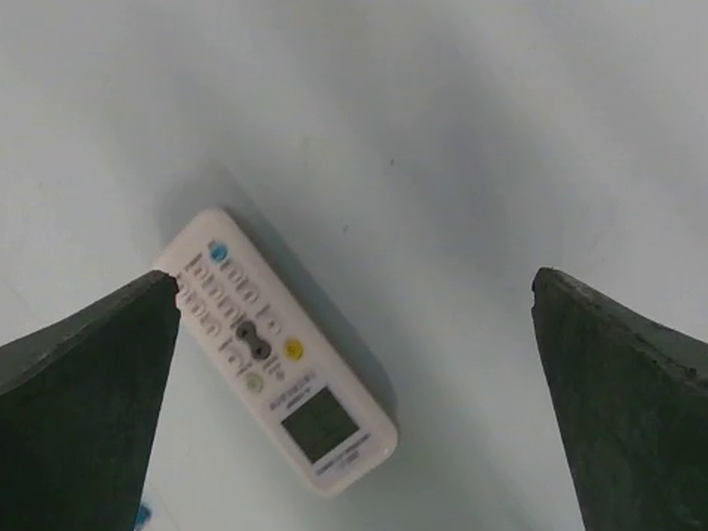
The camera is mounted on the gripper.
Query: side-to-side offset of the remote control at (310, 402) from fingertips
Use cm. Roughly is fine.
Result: left: 2 centimeters
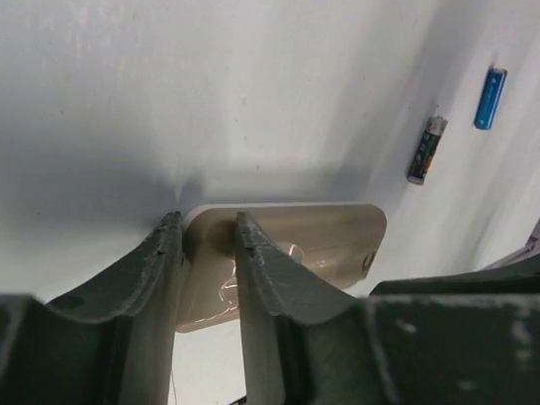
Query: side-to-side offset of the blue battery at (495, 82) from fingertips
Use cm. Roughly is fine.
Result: right: 19 centimeters
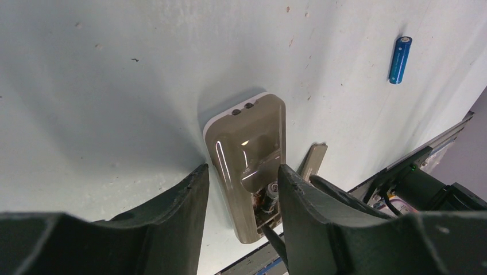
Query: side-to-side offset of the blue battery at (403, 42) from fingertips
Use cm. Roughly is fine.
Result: right: 13 centimeters
